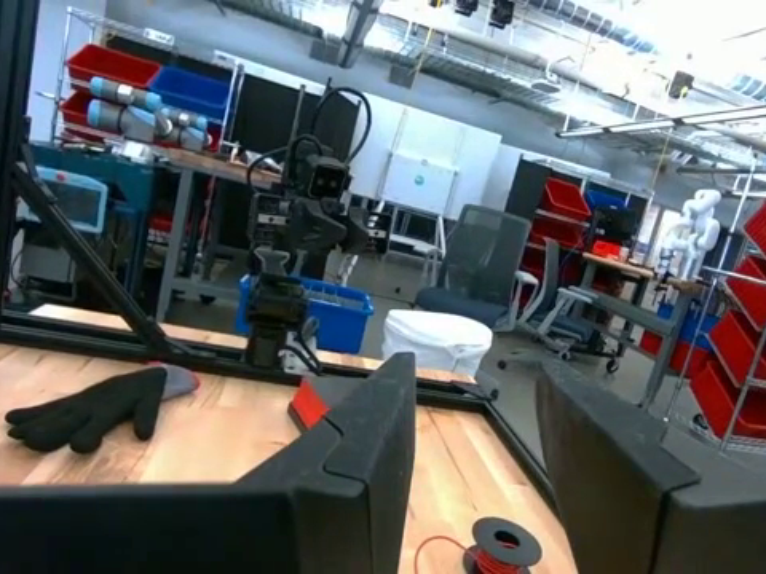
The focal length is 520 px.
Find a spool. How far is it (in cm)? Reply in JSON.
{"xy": [503, 541], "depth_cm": 48.8}
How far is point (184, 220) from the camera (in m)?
2.415
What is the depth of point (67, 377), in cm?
63.0
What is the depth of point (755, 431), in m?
2.822
